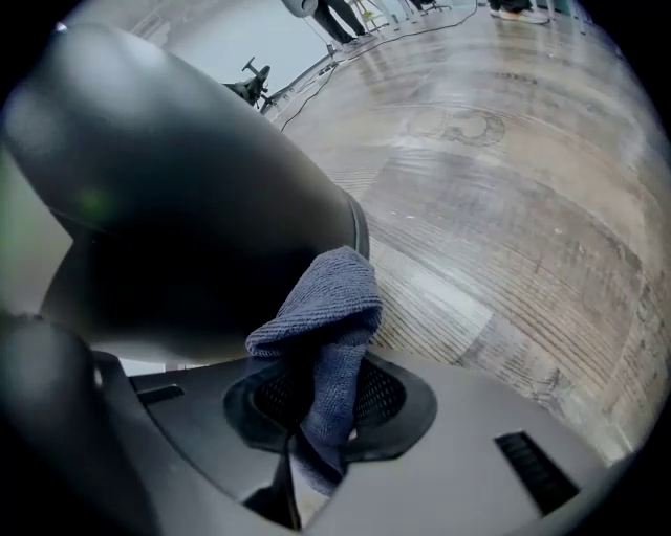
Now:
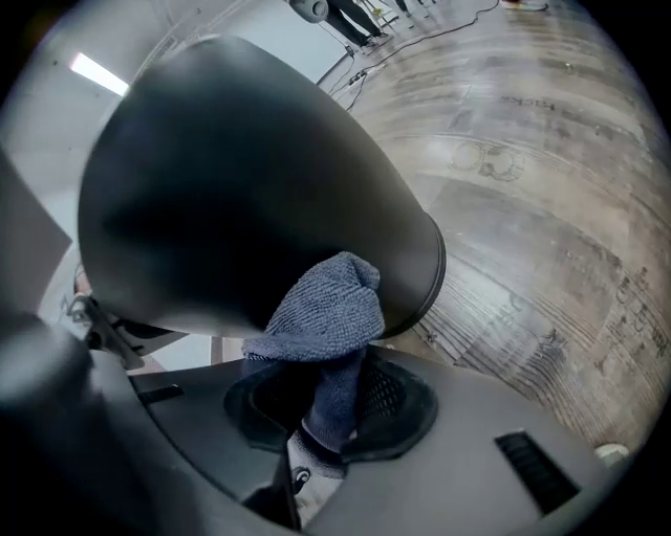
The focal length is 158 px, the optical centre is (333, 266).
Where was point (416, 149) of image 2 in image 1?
[366, 121]
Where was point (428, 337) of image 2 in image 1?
hidden
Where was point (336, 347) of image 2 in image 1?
moved
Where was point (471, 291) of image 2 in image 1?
[426, 309]
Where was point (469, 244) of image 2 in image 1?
[425, 232]
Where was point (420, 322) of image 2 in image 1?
hidden
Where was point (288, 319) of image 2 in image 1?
moved
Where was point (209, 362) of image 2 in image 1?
[163, 371]
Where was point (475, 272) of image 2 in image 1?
[435, 277]
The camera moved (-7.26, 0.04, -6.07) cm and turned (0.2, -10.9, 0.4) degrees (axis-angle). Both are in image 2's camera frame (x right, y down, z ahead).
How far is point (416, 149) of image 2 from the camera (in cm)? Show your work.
Same point in image 1: (366, 121)
Lens distortion: too large to triangulate
Depth ≈ 23.6 cm
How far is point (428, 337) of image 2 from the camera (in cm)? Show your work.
Same point in image 1: hidden, so can't triangulate
Depth ≈ 15.9 cm
